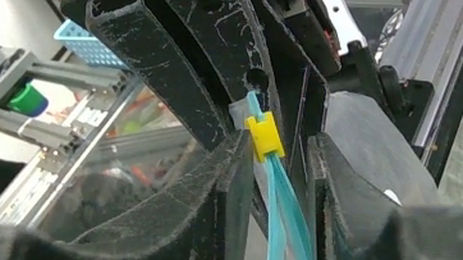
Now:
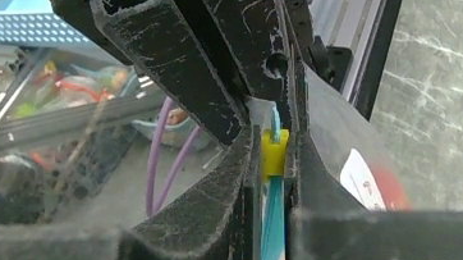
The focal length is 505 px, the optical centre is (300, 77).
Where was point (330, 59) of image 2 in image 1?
[405, 92]
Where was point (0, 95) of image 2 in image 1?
[103, 113]
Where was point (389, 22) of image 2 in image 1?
out of view
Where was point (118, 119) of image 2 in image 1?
hidden
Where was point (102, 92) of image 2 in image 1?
hidden
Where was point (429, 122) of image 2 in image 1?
out of view
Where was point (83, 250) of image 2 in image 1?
on the gripper
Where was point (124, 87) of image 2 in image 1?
hidden
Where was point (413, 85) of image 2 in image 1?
out of view
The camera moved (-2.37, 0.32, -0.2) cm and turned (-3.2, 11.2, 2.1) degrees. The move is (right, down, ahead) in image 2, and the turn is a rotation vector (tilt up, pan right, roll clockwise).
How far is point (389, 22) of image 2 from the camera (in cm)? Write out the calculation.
Match in image 1: out of view, so can't triangulate
Depth by eye ≈ 61.7 cm
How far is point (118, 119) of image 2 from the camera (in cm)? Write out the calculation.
Match in image 1: hidden, so can't triangulate
Depth by eye ≈ 65.2 cm
